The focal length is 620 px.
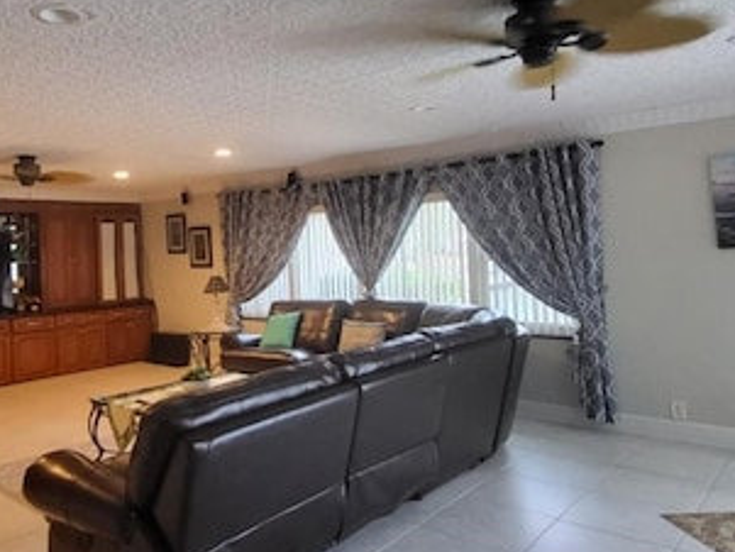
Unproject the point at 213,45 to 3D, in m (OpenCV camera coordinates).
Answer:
(-0.68, -0.99, 2.53)

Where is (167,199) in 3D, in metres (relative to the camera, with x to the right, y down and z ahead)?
(-2.77, -1.06, 7.99)

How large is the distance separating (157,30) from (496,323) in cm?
271

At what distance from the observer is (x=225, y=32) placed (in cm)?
240

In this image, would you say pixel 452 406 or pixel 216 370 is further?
pixel 216 370

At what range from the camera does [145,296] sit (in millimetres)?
8298

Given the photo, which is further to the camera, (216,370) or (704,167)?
(216,370)

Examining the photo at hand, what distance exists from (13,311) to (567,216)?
5994mm

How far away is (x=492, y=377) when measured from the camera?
401cm

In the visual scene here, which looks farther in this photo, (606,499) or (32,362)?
(32,362)

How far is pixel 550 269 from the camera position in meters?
5.15

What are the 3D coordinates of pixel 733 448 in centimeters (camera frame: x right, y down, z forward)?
(236, 112, 467)

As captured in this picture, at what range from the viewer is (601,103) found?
14.5 feet

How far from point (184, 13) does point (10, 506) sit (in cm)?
297

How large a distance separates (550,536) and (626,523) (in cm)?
43

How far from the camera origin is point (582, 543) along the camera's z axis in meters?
3.23

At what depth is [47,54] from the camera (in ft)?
7.97

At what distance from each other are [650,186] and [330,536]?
11.3 feet

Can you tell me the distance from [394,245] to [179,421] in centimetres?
423

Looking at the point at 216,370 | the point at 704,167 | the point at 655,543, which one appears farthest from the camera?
the point at 216,370

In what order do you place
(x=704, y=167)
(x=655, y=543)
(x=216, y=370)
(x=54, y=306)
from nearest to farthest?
(x=655, y=543)
(x=704, y=167)
(x=216, y=370)
(x=54, y=306)

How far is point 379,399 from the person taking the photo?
287 cm

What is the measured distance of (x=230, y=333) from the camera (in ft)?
21.8
